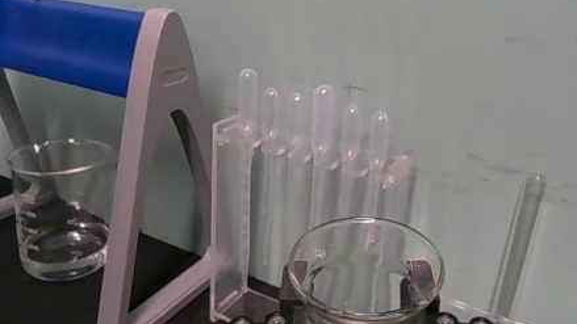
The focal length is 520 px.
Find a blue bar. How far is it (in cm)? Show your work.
Location: (61, 40)
Opposite edges: (51, 79), (68, 2)
Span in the image = √((68 − 51)² + (79 − 2)²) = 79 px
Real span ≈ 6.7 cm
Distance from the camera = focal length × real span ÷ span in the image = 520 × 6.7 ÷ 79 = 44.1 cm
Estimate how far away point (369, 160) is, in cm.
37.5
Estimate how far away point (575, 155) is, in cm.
36.0
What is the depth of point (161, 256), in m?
0.55
